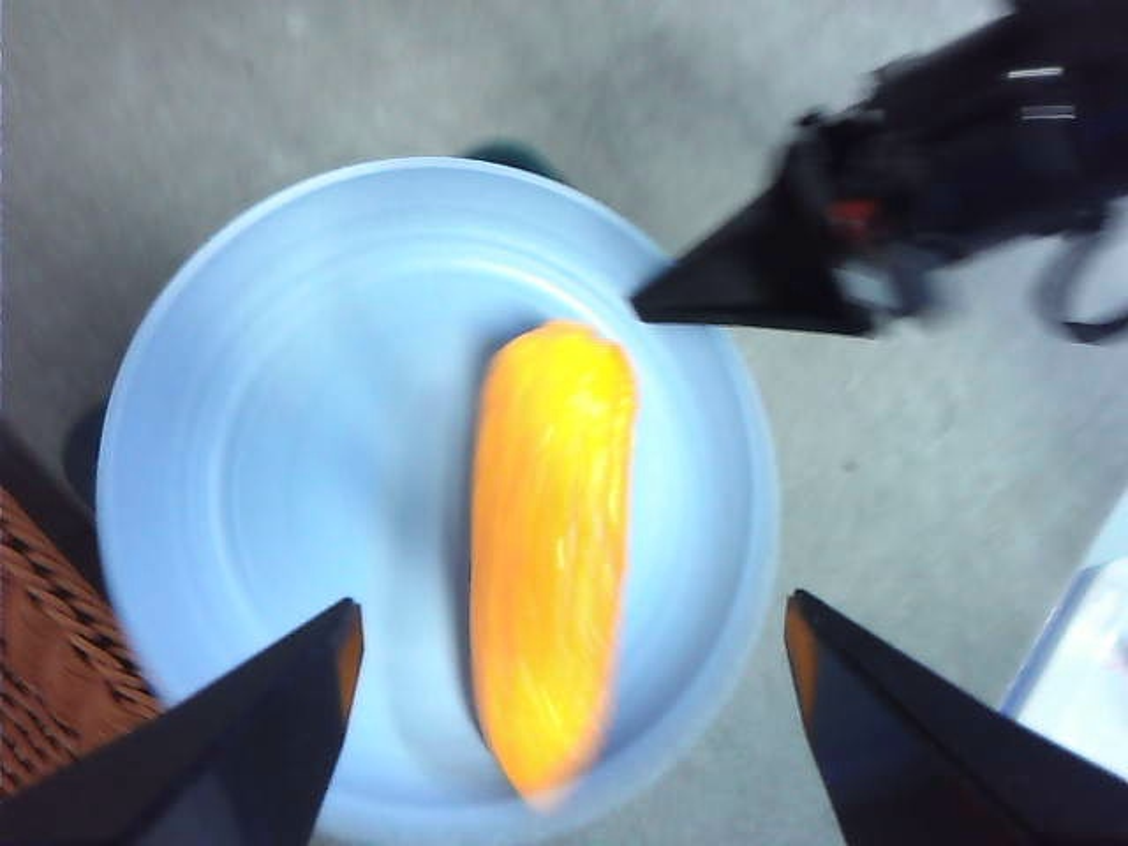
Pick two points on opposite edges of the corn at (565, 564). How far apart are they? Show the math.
True size ≈ 4.5 cm
Opposite edges: (471, 558), (626, 568)
Apparent size = √((626 - 471)² + (568 - 558)²) = 155 px
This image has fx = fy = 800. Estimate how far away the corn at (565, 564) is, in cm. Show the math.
Depth = focal length × true size / apparent size = 800 × 4.5 / 155 = 23.2 cm
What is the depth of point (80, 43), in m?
0.403
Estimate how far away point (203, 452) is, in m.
0.230
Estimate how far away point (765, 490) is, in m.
0.276
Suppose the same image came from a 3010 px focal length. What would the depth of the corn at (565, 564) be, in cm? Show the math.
Depth = focal length × true size / apparent size = 3010 × 4.5 / 155 = 87.4 cm
